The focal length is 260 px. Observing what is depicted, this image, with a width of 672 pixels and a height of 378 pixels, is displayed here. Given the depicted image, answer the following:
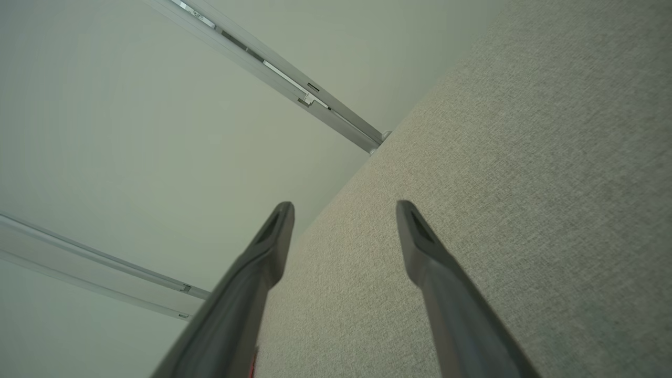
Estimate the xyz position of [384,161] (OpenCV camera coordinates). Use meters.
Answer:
(0.072, -0.040, 0.388)

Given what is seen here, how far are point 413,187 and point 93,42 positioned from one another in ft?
2.712

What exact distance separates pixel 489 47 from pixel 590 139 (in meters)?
0.206

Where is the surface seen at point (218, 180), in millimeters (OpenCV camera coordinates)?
(-376, -23, 823)

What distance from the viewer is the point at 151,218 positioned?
0.897 m

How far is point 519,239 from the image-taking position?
0.561 ft

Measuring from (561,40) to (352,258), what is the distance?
0.982ft

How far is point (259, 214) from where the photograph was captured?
901mm

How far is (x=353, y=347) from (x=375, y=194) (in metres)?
0.182

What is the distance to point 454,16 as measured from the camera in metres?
0.599

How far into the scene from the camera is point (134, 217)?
89.0 cm

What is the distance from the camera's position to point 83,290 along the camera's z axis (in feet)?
2.910

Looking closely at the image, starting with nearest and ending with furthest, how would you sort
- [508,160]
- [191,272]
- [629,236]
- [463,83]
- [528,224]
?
[629,236]
[528,224]
[508,160]
[463,83]
[191,272]

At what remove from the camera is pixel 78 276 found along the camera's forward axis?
903 millimetres

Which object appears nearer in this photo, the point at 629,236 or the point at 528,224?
the point at 629,236

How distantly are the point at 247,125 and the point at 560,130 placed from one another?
696 millimetres

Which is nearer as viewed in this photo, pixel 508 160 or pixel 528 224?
pixel 528 224

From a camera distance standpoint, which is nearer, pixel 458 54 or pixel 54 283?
pixel 458 54

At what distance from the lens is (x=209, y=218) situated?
2.966ft

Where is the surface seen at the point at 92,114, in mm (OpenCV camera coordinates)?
(-680, -206, 692)

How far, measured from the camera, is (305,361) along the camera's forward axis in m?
0.297

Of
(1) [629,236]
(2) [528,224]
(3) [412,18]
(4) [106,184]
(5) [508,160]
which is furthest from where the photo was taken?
(4) [106,184]

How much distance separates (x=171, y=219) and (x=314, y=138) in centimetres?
59.4
